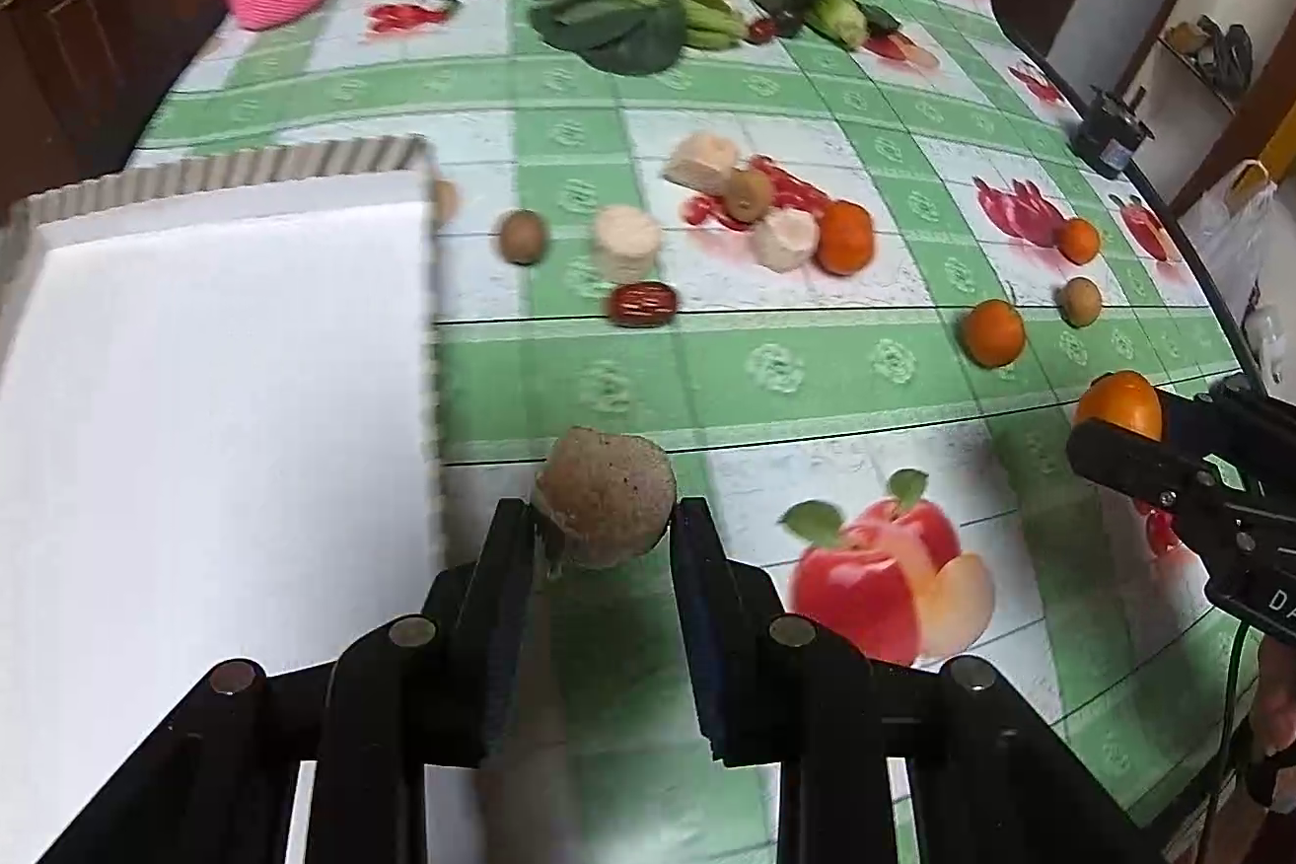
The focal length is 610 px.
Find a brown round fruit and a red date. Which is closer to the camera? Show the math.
Brown round fruit: pixel (605, 506), depth ≈ 11.1 cm
Red date: pixel (643, 303), depth ≈ 22.7 cm
Depths: 11.1 < 22.7
Closer: brown round fruit
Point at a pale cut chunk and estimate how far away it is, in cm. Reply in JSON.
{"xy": [785, 238], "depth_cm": 25.0}
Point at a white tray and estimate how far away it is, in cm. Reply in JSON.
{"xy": [204, 403], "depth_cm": 19.5}
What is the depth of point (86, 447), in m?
0.175
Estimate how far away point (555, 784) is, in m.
0.148
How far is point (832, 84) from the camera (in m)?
0.361
